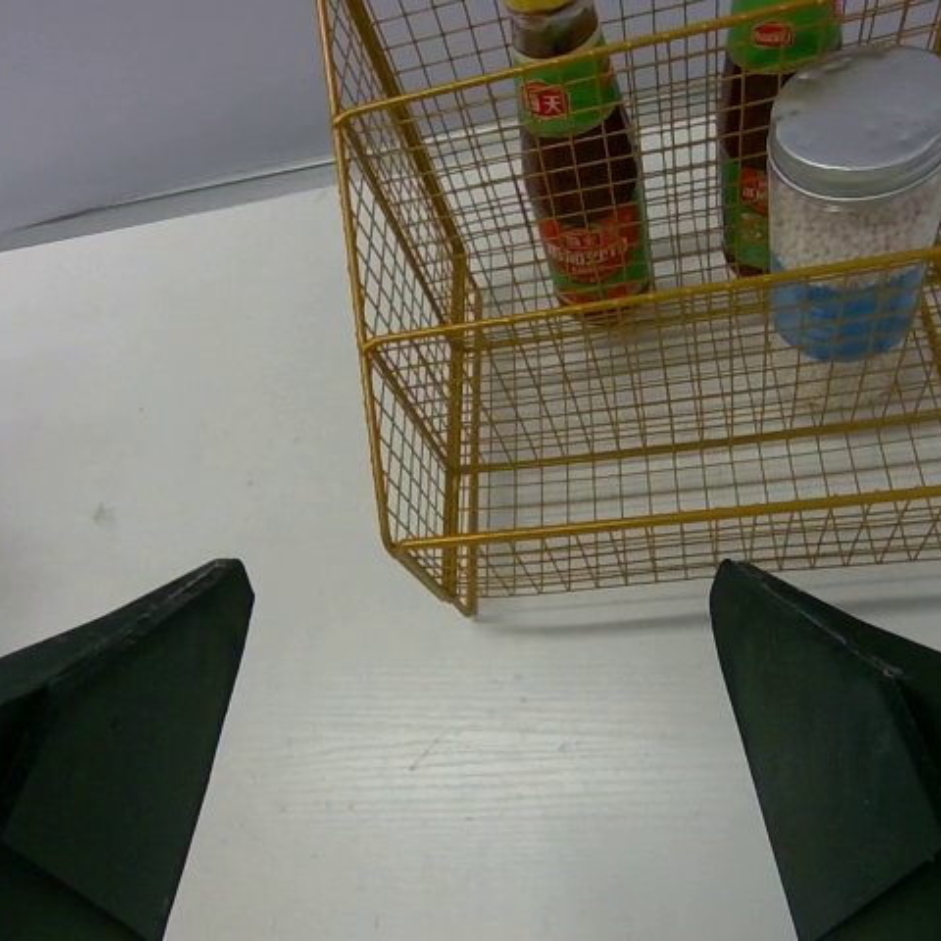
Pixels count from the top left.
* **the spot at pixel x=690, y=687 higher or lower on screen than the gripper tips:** lower
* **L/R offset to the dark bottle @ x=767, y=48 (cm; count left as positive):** -10.6
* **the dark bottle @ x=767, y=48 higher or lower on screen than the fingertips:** higher
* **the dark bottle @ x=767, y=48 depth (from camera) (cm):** 28.2
